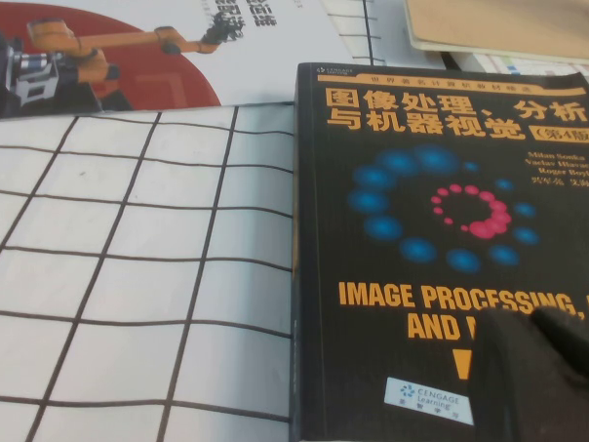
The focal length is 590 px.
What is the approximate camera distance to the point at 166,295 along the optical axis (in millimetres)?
280

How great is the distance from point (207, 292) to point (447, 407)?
0.126 m

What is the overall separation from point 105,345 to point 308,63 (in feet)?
0.748

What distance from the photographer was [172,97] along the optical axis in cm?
41.3

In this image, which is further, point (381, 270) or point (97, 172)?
point (97, 172)

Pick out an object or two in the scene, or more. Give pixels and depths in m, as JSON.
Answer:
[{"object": "black textbook", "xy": [449, 239], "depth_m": 0.271}]

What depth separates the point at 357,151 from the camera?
32.1 cm

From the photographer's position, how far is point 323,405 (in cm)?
20.5

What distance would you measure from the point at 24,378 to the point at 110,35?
0.310 meters

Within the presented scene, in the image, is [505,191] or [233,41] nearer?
[505,191]

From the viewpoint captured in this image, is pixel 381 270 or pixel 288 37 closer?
pixel 381 270

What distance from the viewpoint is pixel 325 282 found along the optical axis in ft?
0.812

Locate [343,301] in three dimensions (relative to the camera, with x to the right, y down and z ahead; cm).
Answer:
(2.0, 3.3, 24.0)

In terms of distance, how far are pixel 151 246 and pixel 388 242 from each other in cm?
12.1

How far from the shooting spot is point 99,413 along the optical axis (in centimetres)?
23.4

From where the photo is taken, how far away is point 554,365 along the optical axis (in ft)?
0.293

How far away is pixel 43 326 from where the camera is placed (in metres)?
0.263

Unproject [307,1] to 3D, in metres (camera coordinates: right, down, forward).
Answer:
(0.012, -0.203, 0.551)
